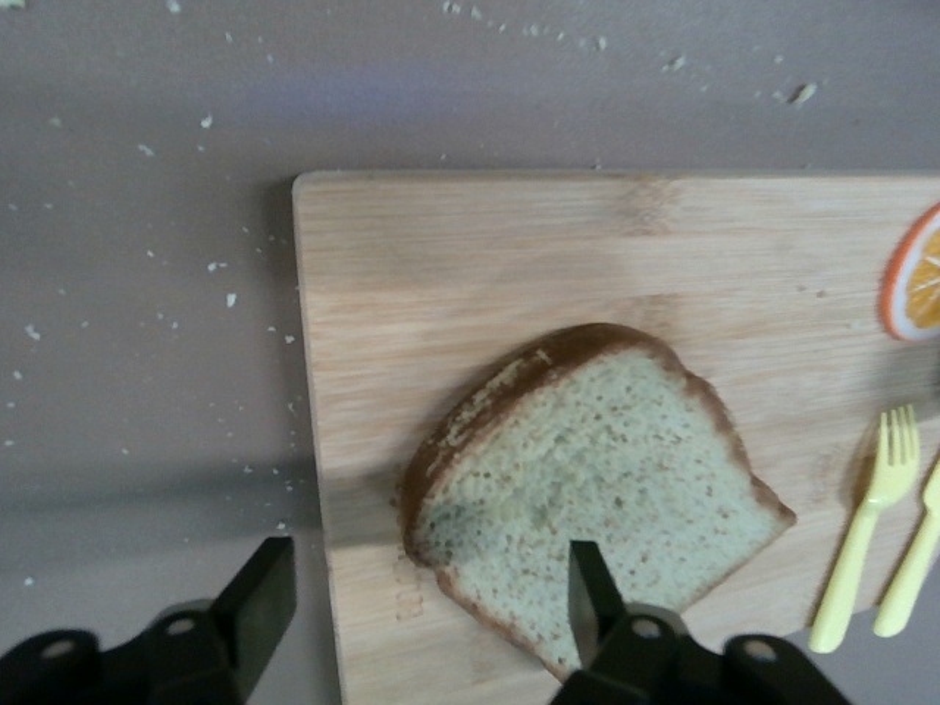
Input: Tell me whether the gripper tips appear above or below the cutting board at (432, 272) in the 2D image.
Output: below
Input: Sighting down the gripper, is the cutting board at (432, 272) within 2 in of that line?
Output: no
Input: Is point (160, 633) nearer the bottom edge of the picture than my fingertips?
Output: yes
